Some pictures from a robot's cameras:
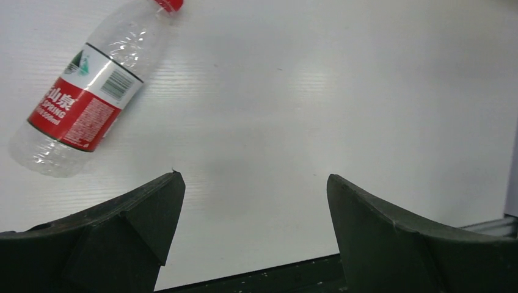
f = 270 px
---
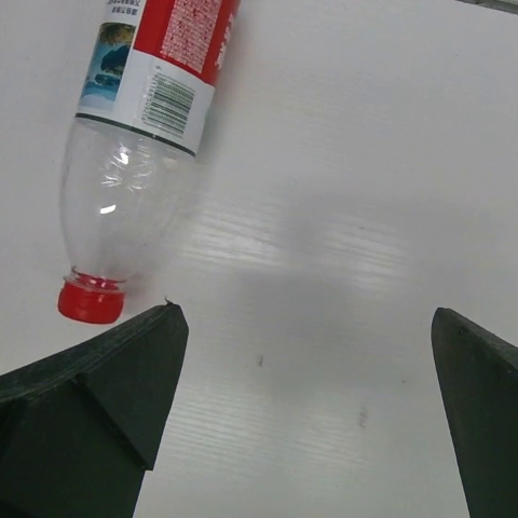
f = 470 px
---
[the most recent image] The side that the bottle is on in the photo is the left.
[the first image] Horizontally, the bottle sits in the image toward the left.
